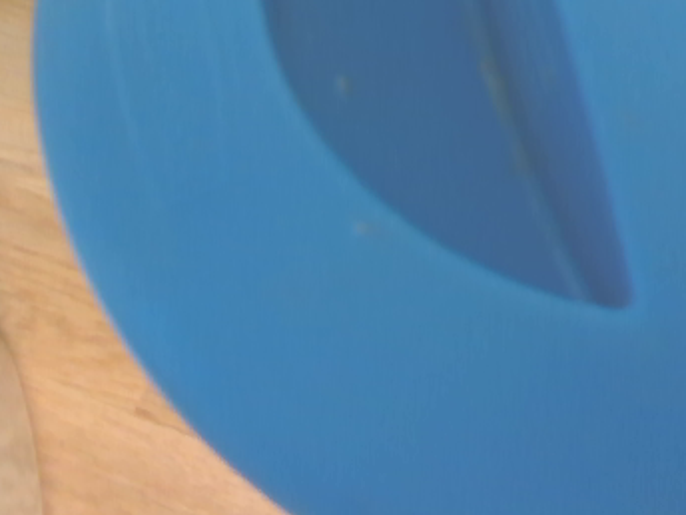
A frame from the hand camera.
please estimate depth for point (x=6, y=134) Answer: Looks like 385 millimeters.
please estimate depth for point (x=96, y=502) Answer: Looks like 349 millimeters.
please estimate depth for point (x=20, y=62) Answer: Looks like 393 millimeters.
please estimate depth for point (x=138, y=404) Answer: Looks like 356 millimeters.
